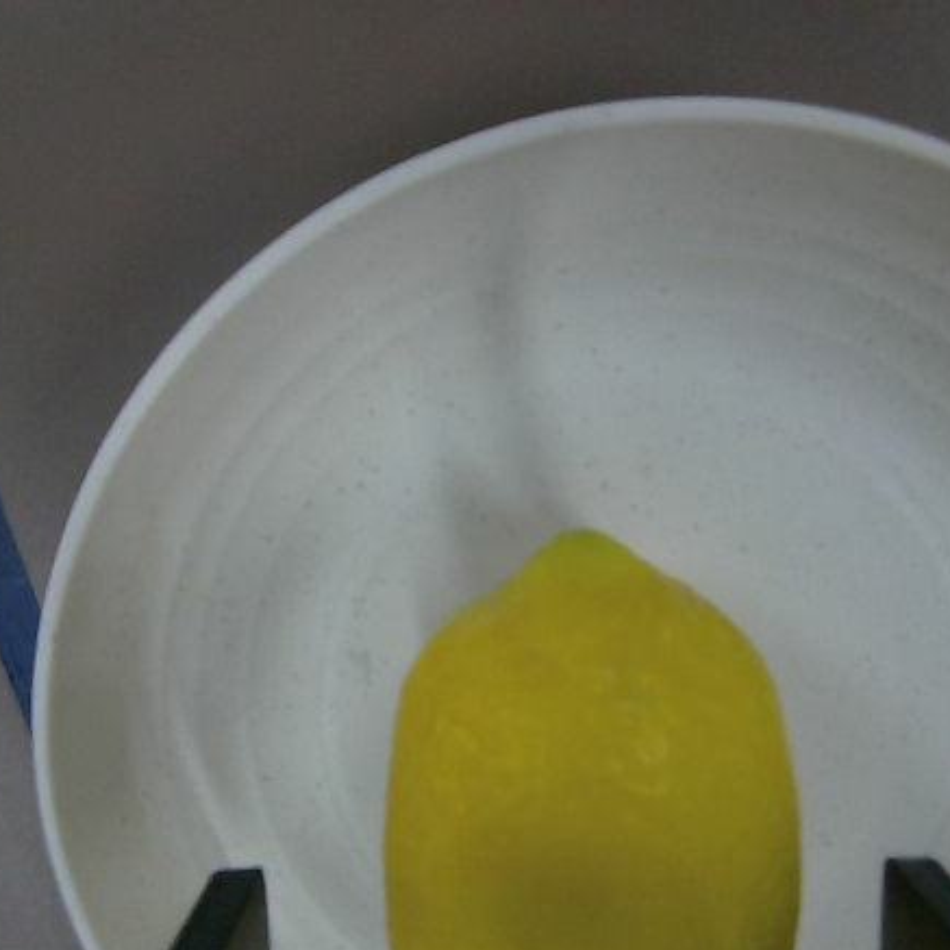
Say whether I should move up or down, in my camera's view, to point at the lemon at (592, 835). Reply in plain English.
Needs to go up.
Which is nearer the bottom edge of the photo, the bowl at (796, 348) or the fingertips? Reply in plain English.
The fingertips are closer to the bottom edge than the bowl at (796, 348).
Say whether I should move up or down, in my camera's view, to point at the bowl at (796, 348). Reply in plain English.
Needs to go up.
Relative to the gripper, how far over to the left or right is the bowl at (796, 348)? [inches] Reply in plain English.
It comes to 1.5 inches to the right.
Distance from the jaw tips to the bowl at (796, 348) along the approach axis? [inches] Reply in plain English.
Approx. 0.5 inches.
